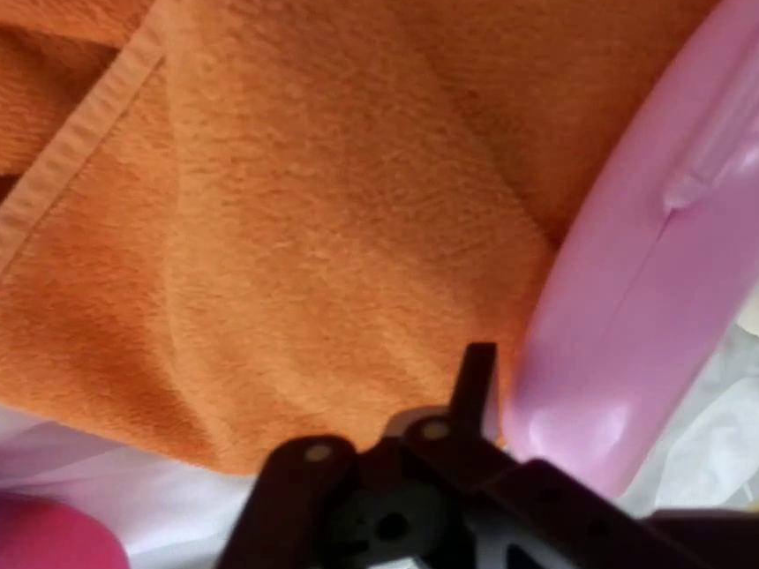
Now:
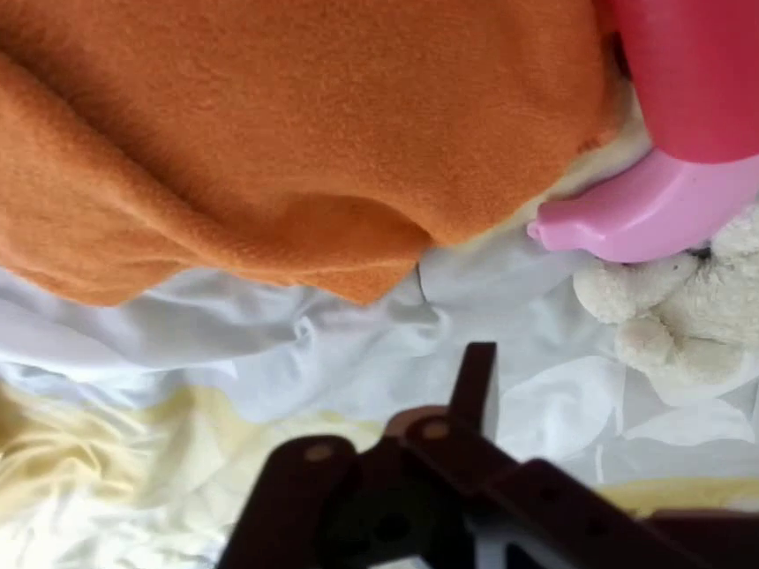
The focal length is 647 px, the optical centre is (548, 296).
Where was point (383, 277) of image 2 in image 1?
hidden
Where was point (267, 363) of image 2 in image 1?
hidden
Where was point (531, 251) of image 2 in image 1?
hidden
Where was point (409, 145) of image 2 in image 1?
hidden
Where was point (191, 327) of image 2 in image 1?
hidden
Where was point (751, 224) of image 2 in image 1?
out of view
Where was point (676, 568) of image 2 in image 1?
on the gripper
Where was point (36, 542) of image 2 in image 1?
out of view
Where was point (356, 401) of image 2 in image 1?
hidden
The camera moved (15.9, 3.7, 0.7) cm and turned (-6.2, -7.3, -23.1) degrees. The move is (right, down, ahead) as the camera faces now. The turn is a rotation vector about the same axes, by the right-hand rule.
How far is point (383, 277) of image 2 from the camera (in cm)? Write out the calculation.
Same point in image 1: hidden, so can't triangulate
Depth ≈ 35.7 cm
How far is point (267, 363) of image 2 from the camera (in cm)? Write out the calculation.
Same point in image 1: hidden, so can't triangulate
Depth ≈ 44.5 cm
